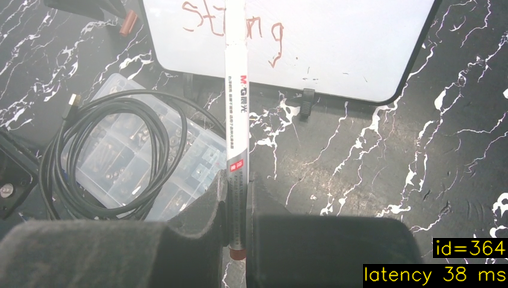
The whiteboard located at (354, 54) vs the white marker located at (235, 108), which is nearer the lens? white marker
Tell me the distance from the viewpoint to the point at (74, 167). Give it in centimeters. 29.9
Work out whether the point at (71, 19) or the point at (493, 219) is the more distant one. point at (71, 19)
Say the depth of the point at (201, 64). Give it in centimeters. 32.0
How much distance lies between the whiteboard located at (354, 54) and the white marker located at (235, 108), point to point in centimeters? 20.5
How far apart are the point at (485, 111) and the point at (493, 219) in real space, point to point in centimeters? 11.9
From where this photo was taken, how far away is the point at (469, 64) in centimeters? 30.7
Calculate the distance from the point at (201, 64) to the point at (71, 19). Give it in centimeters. 28.8
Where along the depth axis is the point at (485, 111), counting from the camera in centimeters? 29.1
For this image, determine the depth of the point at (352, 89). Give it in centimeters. 28.7
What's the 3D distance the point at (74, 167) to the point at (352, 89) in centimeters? 33.1
